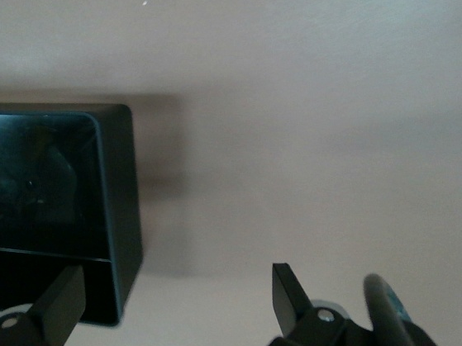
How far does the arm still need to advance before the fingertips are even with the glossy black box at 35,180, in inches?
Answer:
9.9 in
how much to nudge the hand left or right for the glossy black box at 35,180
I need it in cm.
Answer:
left: 20.0 cm
